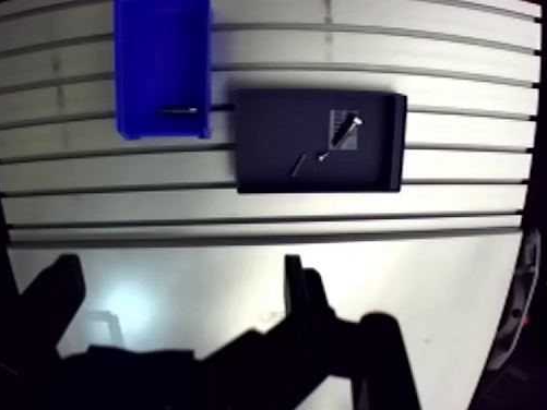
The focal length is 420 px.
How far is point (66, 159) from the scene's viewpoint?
507 millimetres

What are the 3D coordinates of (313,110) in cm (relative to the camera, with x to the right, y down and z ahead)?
(5.0, -11.6, 50.7)

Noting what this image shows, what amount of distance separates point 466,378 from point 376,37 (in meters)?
0.611

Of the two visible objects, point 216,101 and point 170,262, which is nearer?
point 216,101

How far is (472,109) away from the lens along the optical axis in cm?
52.6

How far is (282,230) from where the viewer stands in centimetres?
56.0

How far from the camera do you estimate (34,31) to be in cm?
44.5

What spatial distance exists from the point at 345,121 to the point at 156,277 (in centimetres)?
32.8

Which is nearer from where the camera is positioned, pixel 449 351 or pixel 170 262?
pixel 170 262

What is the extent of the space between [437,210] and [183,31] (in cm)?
41.8

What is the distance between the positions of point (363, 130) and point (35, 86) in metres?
0.435

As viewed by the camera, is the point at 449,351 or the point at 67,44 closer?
the point at 67,44

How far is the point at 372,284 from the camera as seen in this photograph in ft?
1.927

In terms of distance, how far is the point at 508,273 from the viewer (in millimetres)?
602

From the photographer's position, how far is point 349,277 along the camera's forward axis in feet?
1.904

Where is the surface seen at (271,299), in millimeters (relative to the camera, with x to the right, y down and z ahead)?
(-3, 134, 588)

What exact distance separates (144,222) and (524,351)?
2331 millimetres

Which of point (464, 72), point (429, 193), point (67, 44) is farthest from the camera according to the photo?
point (429, 193)

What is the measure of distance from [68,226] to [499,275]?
0.666 metres

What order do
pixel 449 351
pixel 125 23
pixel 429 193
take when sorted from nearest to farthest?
pixel 125 23
pixel 429 193
pixel 449 351

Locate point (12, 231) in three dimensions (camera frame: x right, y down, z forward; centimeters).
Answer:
(-38.7, 3.8, 53.4)

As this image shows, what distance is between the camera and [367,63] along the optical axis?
496 millimetres

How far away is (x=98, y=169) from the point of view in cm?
51.6
